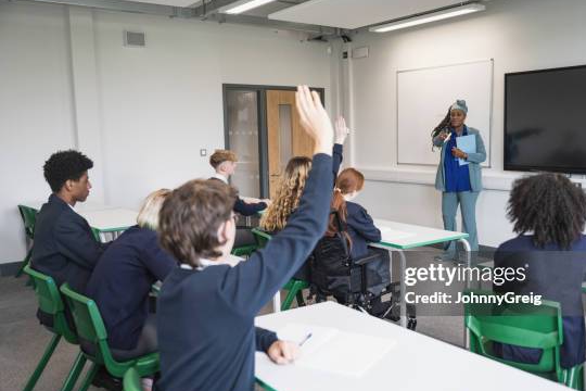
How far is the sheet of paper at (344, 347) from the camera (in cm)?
183.1
